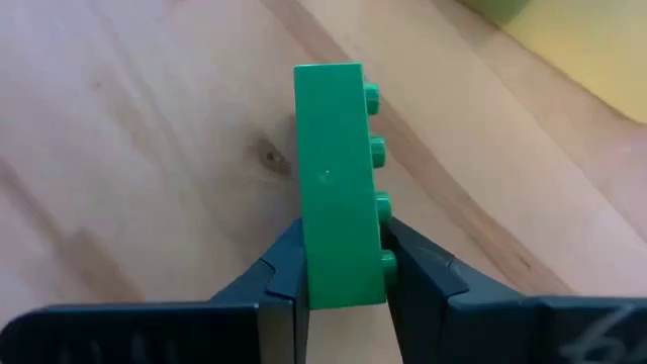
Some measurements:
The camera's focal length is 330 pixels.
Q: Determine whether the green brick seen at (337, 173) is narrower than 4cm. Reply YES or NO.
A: YES
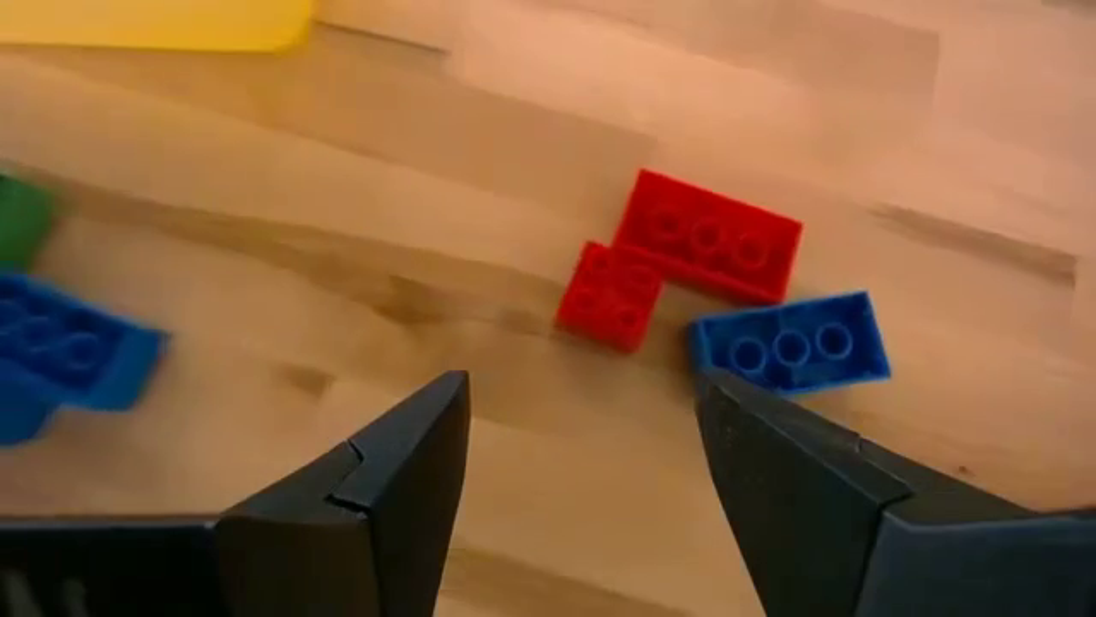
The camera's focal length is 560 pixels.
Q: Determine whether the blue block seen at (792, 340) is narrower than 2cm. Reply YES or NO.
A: NO
